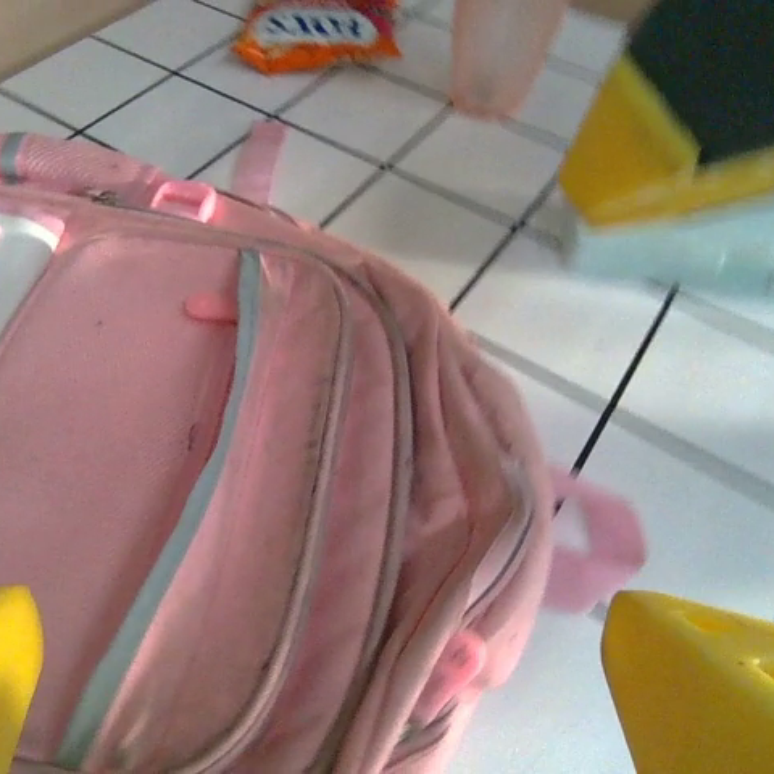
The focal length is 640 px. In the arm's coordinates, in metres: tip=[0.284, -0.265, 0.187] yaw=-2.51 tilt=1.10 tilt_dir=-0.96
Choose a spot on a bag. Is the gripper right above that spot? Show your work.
Bag: at (97, 382)
Going straight down, the gripper lands at: (306, 738)
Error right in the picture: about -0.086 m
Error up in the picture: about 0.130 m
Picture right, in the arm's axes = (cos(yaw), sin(yaw)) = (cos(-2.51), sin(-2.51)) = (-0.807, -0.590)
Picture up, in the arm's axes = (-sin(yaw), cos(yaw)) = (0.590, -0.807)
Move = error right * picture right + error up * picture up = -0.086 * (-0.807, -0.590) + 0.130 * (0.590, -0.807) = (0.146, -0.054) m
Goal = tip + move = (0.284, -0.265) + (0.146, -0.054) = (0.430, -0.319) m
Length of the move = sqrt(0.146^2 + (-0.054)^2) = 0.156 m
Lined up (within 0.02 m)? 0.156 >= 0.02, so no
